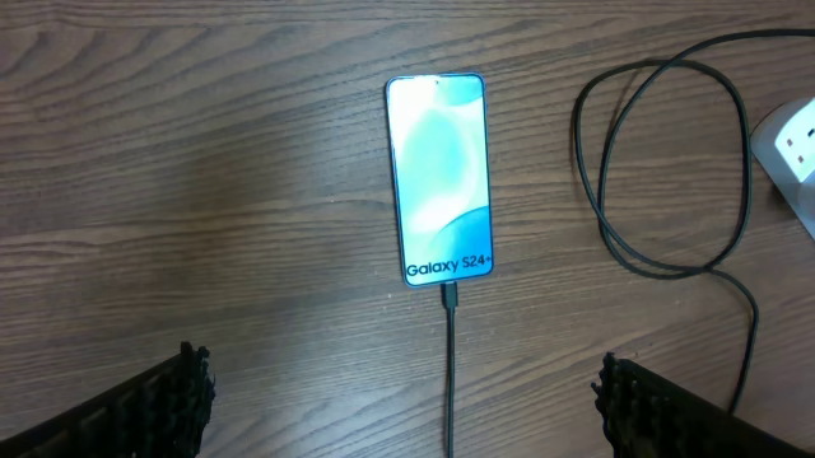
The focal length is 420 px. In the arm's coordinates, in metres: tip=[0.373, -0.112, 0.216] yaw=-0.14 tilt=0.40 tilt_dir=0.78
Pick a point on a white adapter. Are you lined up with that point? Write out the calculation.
White adapter: pixel (782, 140)
Spot straight below the gripper: (333, 233)
Gap right in the image ≈ 0.395 m
Gap up in the image ≈ 0.077 m
Image right, in the arm's axes = (cos(yaw), sin(yaw)) = (cos(-0.14), sin(-0.14)) = (0.990, -0.140)
Image up, in the arm's axes = (-sin(yaw), cos(yaw)) = (0.140, 0.990)
Move = gap right · image right + gap up · image up = 0.395 · (0.990, -0.140) + 0.077 · (0.140, 0.990) = (0.402, 0.021) m
Target = tip + move = (0.373, -0.112) + (0.402, 0.021) = (0.775, -0.091) m
Distance to move = √(0.402² + 0.021²) = 0.403 m
Lined up (within 0.02 m)? 0.403 ≥ 0.02, so no
